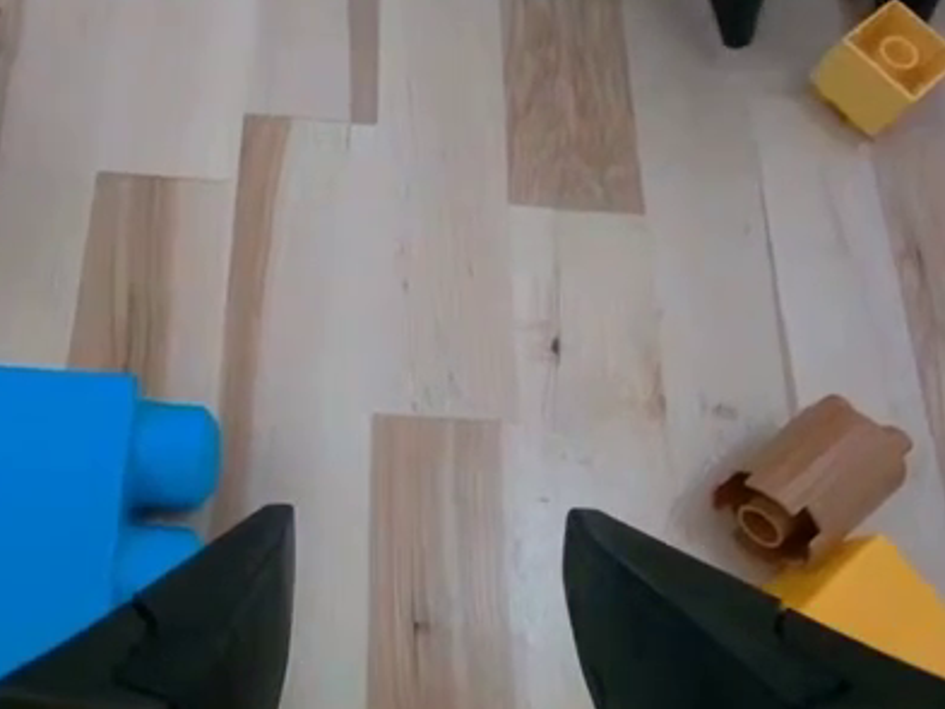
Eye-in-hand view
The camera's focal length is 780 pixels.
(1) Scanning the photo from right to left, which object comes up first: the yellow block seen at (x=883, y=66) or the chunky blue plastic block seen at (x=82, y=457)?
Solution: the yellow block
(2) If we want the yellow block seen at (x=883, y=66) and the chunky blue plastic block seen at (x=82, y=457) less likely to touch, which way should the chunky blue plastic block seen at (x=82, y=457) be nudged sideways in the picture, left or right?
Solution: left
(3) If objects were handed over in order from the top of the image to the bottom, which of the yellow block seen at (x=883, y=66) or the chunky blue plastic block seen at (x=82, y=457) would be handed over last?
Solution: the chunky blue plastic block
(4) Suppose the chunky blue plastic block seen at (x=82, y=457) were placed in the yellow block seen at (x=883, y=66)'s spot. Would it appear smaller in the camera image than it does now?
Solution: yes
